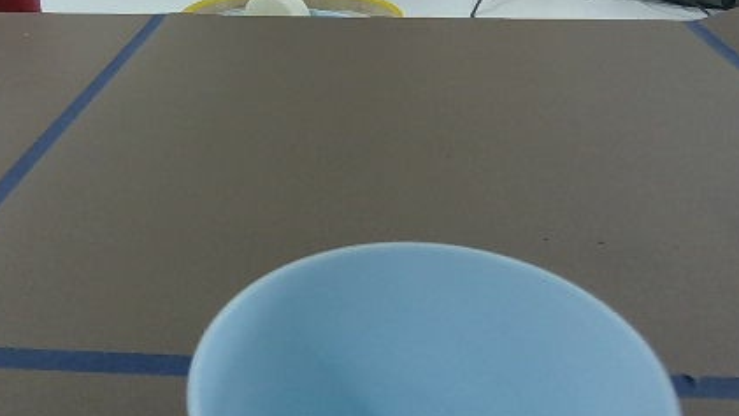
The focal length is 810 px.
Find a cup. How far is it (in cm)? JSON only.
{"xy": [387, 381], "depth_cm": 16.9}
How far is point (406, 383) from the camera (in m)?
0.170
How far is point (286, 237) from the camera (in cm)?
33.3
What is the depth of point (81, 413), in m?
0.243
